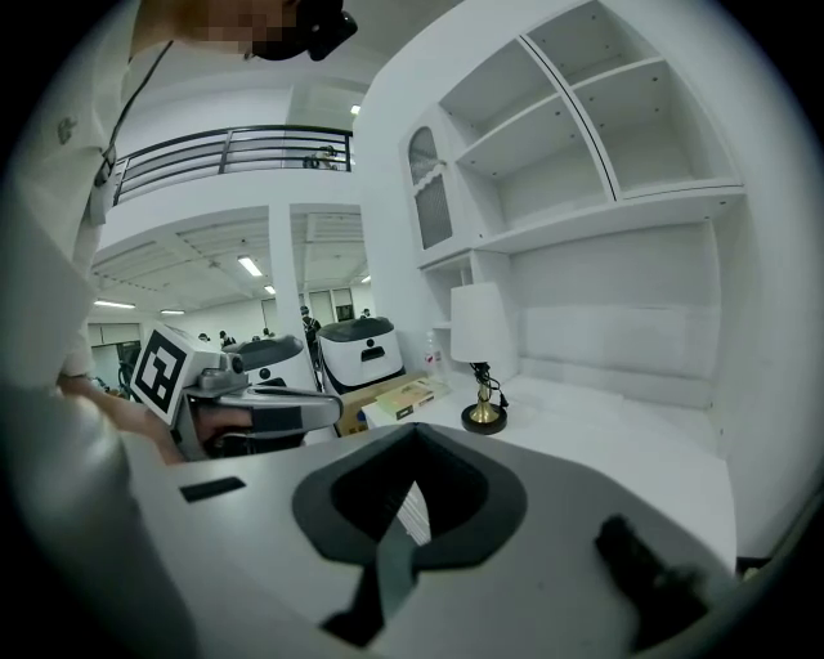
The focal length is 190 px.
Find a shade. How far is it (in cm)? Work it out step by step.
Pixel: (482, 337)
Opposite edges: (481, 283), (481, 361)
Apparent span = 361 - 283 = 78 px
Physical span ≈ 17.1 cm
Distance from the camera = focal length · physical span / apparent span = 190 · 17.1 / 78 = 41.7 cm
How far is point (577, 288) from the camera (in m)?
0.535
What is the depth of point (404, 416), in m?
0.614
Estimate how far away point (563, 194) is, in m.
0.481
